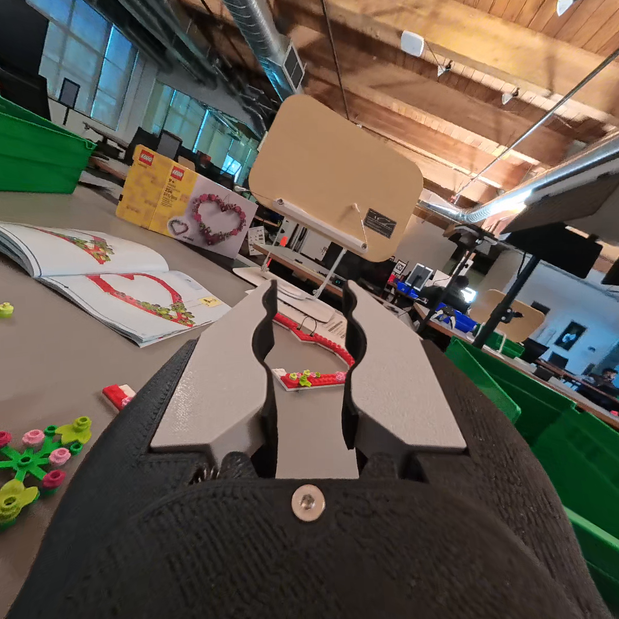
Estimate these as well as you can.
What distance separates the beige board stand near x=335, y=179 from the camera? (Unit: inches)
22.9
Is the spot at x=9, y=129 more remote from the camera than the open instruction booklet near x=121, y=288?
yes
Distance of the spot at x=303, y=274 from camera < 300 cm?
yes
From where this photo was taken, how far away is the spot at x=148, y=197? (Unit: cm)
53.9
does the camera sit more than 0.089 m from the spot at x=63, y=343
yes
